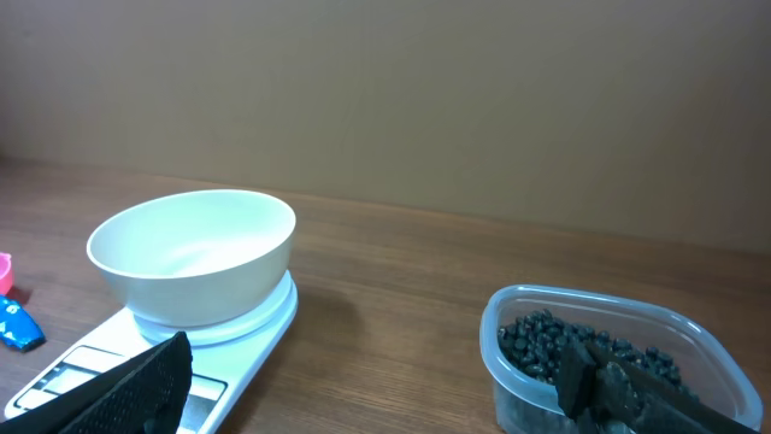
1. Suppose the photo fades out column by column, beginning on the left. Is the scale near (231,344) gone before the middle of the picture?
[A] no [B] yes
[B] yes
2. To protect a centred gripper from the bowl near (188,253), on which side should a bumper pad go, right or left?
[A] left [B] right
[A] left
